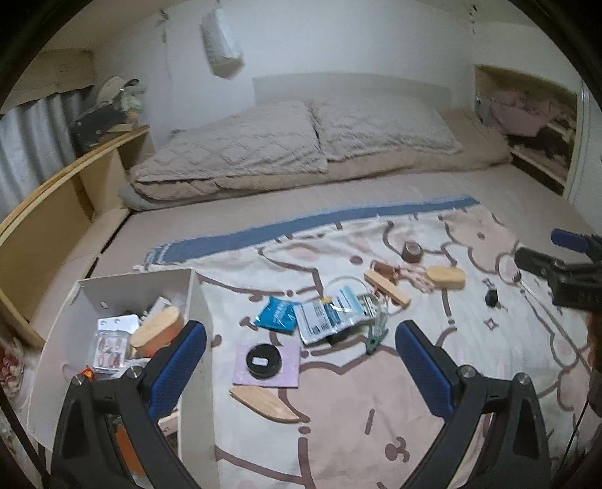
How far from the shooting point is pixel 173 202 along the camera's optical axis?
0.721m

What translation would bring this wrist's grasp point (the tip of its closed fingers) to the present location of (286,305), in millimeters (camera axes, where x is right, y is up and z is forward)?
(-20, -42, 240)

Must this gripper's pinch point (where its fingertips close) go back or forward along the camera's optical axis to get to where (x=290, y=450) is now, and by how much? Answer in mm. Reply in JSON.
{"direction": "forward", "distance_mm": 74}

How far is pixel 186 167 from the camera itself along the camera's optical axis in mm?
694

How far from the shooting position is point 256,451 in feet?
0.668

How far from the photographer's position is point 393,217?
47.9cm

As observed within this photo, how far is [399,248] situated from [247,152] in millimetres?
586

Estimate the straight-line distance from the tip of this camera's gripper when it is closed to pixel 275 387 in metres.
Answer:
0.203

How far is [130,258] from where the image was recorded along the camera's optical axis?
1.711 ft

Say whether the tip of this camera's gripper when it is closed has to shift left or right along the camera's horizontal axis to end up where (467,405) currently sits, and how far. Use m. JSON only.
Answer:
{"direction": "right", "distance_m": 0.053}

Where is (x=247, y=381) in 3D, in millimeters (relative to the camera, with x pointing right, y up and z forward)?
(-71, -171, 282)

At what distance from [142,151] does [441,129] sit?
146.8cm

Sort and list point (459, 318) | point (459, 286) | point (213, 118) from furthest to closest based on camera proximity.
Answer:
point (213, 118) > point (459, 286) > point (459, 318)

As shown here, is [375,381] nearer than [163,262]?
Yes

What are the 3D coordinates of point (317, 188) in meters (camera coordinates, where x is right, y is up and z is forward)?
(0.062, 0.230, 0.745)

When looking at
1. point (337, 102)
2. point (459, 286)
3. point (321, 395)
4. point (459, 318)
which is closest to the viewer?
point (321, 395)

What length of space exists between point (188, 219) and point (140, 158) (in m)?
0.679

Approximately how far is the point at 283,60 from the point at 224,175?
665 millimetres

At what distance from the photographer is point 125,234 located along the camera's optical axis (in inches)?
24.34

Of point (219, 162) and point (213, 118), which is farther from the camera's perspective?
point (213, 118)

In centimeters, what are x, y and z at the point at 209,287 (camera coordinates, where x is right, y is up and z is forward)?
(-16.8, -5.6, 41.2)

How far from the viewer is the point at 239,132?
29.70 inches

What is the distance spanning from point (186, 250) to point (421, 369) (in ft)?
1.764

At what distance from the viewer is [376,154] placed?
2.518 ft

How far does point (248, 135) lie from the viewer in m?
0.745

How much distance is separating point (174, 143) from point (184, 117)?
0.894 ft

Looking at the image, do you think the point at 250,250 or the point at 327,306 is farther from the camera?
the point at 250,250
